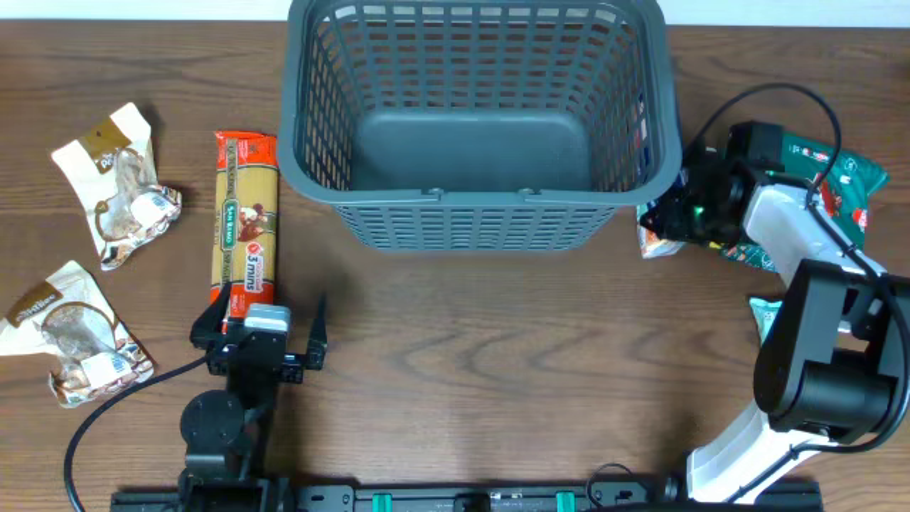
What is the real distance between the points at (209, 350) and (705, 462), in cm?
52.3
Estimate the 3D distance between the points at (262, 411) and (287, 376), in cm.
6.2
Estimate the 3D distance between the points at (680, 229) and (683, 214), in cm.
2.1
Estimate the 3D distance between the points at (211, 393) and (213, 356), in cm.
9.0
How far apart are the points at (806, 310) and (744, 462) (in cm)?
18.0
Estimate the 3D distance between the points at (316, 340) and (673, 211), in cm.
47.7
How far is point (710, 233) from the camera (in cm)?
81.4
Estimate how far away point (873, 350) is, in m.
0.52
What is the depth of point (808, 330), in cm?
48.2
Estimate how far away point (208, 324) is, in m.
0.69
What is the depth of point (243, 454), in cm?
62.0
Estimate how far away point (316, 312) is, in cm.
74.3
